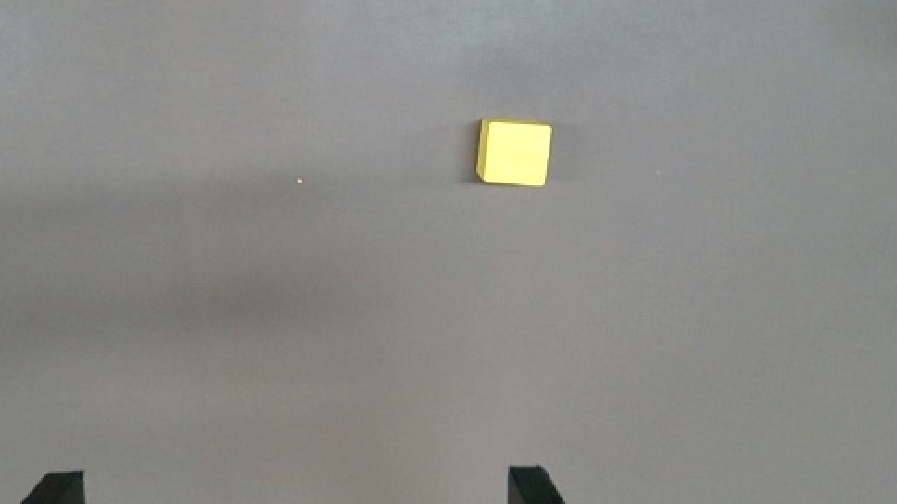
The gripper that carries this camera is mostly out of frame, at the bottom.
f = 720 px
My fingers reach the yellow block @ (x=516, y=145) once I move 5.9 inches right, 2.9 inches up and 16.4 inches forward.
